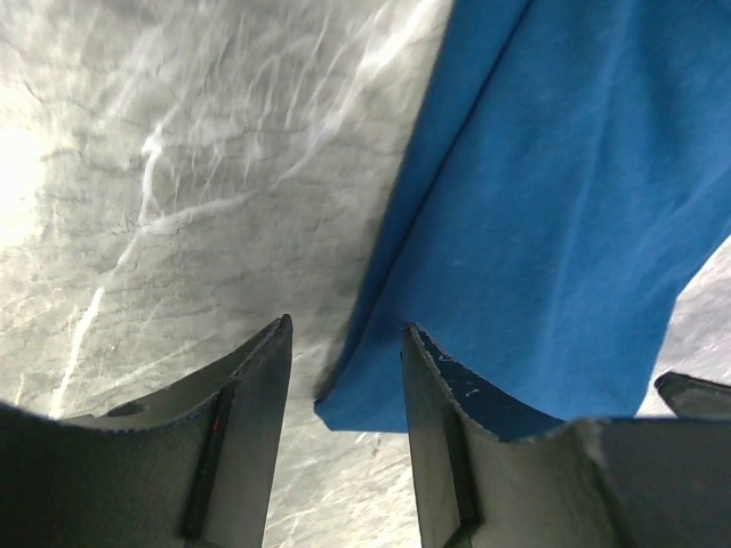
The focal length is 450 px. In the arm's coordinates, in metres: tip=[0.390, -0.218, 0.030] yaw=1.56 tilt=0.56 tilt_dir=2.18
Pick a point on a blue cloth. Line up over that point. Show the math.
Blue cloth: pixel (560, 206)
Where the gripper would land: (327, 304)
Error right in the picture ≈ 0.088 m
Error up in the picture ≈ 0.029 m
Picture right, in the arm's axes = (cos(yaw), sin(yaw)) = (cos(1.56), sin(1.56)) = (0.011, 1.000)
Picture up, in the arm's axes = (-sin(yaw), cos(yaw)) = (-1.000, 0.011)
Move = error right × picture right + error up × picture up = 0.088 × (0.011, 1.000) + 0.029 × (-1.000, 0.011) = (-0.028, 0.088) m
Goal = tip + move = (0.390, -0.218) + (-0.028, 0.088) = (0.362, -0.130) m
Length of the move = √((-0.028)² + 0.088²) = 0.092 m
Lined up to begin with (within 0.02 m)? 0.092 ≥ 0.02, so no
